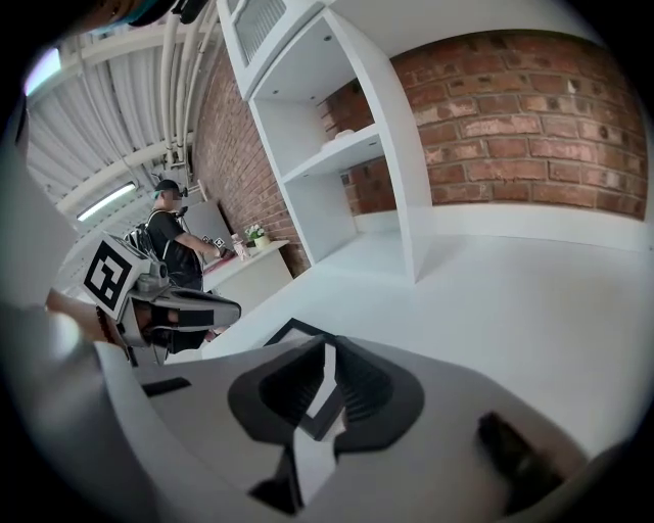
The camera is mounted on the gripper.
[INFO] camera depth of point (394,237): 423 millimeters.
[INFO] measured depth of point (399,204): 205 millimeters.
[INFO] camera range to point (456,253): 280 millimeters.
